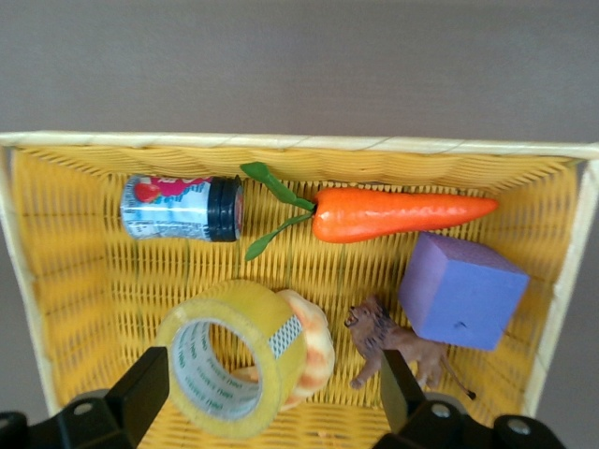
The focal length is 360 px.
When listing objects in order starting from the image's right edge, does the purple cube at (460, 291) come before or after the gripper?
Before.
If a crop box centered on the croissant at (313, 348) were slid until it was centered on the orange carrot at (403, 214), would it slide left or right?
Right.
If the orange carrot at (403, 214) and the croissant at (313, 348) were packed into a tray keeping their left-to-right order from the photo, which end would the croissant at (313, 348) go in, right or left?
Left.
If the image gets a direction arrow showing which way the gripper must move to reach the purple cube at (460, 291), does it point left or right?
Right.
